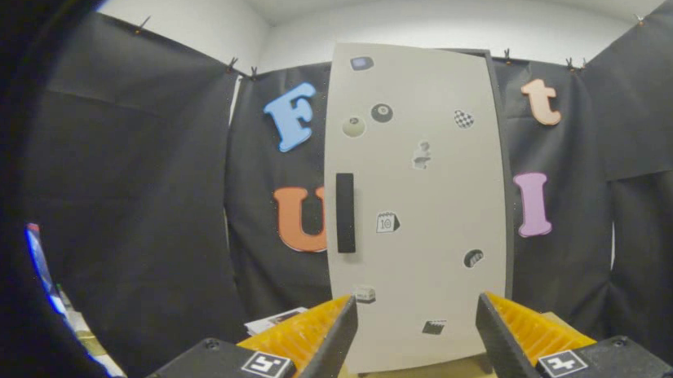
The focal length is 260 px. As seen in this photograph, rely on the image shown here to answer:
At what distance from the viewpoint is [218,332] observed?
929 millimetres

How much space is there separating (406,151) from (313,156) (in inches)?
28.22

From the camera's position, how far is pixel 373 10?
5.071 ft

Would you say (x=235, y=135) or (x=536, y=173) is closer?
(x=536, y=173)

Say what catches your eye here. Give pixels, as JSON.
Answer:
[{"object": "closed shoe cabinet", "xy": [418, 214]}]

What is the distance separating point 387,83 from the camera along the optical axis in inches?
17.20

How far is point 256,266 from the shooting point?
110.6 centimetres

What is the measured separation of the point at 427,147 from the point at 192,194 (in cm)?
98.5

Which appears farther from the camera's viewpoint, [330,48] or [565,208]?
[330,48]

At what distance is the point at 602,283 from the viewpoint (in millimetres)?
605

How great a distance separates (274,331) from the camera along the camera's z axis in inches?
4.33

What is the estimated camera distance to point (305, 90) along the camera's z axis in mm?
1154

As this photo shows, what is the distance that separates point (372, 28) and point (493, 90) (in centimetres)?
151.7

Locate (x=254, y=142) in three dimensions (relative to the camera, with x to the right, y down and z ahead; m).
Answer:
(-0.403, -0.251, 1.204)

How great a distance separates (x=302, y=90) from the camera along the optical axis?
1161mm

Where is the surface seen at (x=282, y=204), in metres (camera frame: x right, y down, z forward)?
(-0.234, 0.075, 1.109)

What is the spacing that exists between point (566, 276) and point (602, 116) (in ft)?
2.731

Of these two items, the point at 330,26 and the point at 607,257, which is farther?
the point at 330,26
